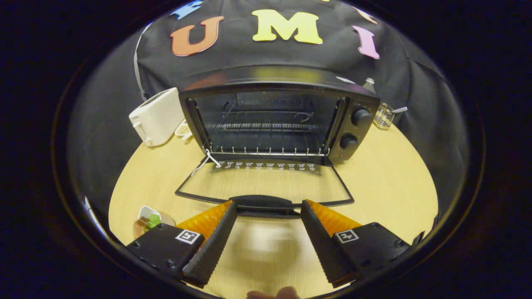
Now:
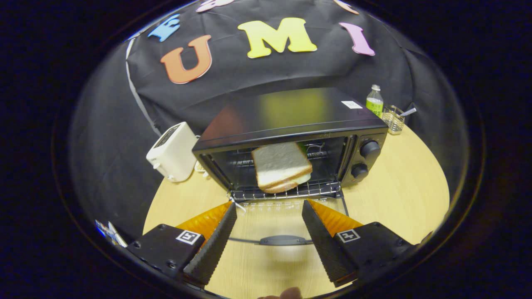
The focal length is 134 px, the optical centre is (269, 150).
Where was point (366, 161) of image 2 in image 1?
[357, 131]
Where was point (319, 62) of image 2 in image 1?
[321, 55]
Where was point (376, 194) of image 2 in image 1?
[363, 177]
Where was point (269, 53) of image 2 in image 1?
[274, 38]
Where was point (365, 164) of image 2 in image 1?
[356, 136]
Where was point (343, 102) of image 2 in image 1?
[338, 77]
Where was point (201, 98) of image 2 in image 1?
[197, 71]
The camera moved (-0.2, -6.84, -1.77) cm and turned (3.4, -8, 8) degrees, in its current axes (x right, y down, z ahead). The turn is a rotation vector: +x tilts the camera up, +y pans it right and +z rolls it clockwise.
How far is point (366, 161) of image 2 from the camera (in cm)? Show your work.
Match in image 1: (357, 131)
Lens distortion: too large to triangulate
Depth by eye ≈ 19.2 cm
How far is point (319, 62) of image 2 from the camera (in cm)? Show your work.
Match in image 1: (321, 55)
Lens distortion: too large to triangulate
Depth by eye ≈ 45.8 cm
